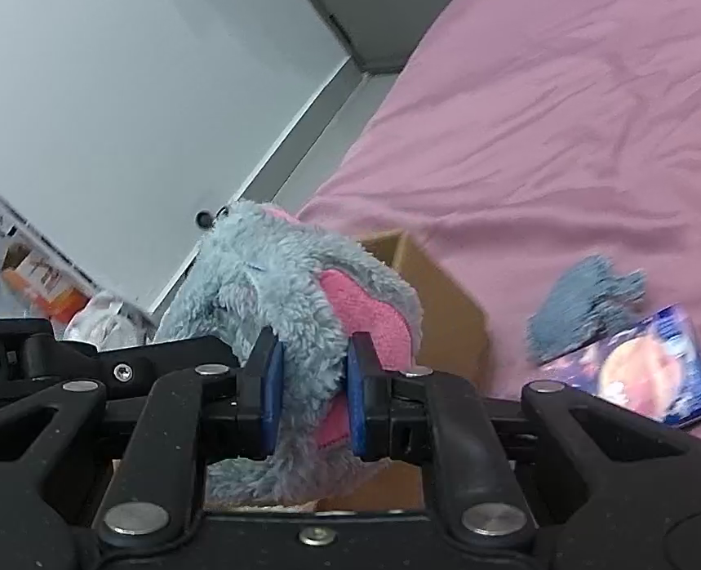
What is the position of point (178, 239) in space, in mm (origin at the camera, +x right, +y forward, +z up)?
(-420, 1451, 106)

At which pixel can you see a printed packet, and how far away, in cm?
(648,374), 23.9 cm

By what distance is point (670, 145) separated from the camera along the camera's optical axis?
32.6 centimetres

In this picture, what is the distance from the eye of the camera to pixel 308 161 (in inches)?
62.12

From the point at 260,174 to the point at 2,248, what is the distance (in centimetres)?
130.1

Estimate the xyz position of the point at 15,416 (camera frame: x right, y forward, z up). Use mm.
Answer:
(-48, 78, -21)

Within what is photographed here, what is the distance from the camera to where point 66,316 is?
1737 millimetres

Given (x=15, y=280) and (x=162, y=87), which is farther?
(x=15, y=280)

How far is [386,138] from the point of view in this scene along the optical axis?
0.512 m

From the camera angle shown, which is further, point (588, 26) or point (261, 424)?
point (588, 26)

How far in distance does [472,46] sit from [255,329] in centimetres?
45.6

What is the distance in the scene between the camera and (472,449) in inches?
3.04

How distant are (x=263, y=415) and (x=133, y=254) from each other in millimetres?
1392

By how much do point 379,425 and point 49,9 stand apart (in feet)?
4.500

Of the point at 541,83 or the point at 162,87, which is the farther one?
the point at 162,87

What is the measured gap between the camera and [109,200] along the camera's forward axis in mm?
1333

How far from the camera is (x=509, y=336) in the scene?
0.326 metres

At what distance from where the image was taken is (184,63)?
1.365 m
